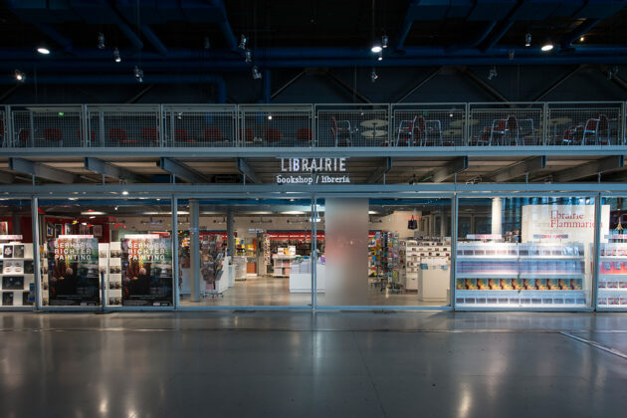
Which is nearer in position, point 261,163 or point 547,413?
point 547,413

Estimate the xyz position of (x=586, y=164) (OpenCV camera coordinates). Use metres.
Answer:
(7.57, -1.23, 8.66)

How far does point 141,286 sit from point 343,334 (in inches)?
222

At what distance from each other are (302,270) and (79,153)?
24.9ft

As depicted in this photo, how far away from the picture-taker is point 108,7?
992 cm

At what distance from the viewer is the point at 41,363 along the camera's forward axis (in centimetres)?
506

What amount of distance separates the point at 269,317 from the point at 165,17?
1042 centimetres

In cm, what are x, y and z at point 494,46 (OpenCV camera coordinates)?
(760, -685, 1316)

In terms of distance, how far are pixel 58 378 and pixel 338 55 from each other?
1366 centimetres

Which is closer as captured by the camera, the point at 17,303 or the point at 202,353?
the point at 202,353

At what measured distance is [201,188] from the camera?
8148 mm

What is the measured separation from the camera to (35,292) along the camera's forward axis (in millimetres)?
8273

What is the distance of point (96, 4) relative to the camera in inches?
383

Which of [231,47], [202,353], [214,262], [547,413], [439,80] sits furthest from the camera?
[439,80]

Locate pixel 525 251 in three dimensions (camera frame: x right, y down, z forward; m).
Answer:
(5.78, 1.15, 8.50)

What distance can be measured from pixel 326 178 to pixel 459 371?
500 cm

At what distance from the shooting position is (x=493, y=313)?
7.95 meters

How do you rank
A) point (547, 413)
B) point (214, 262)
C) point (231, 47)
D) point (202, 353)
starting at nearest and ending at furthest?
point (547, 413) → point (202, 353) → point (214, 262) → point (231, 47)

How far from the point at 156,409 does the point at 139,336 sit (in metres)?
3.00

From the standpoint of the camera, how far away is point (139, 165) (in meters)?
8.92

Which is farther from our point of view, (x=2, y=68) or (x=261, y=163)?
(x=2, y=68)

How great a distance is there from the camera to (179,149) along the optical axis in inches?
294

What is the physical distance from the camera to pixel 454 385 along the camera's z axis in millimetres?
4324
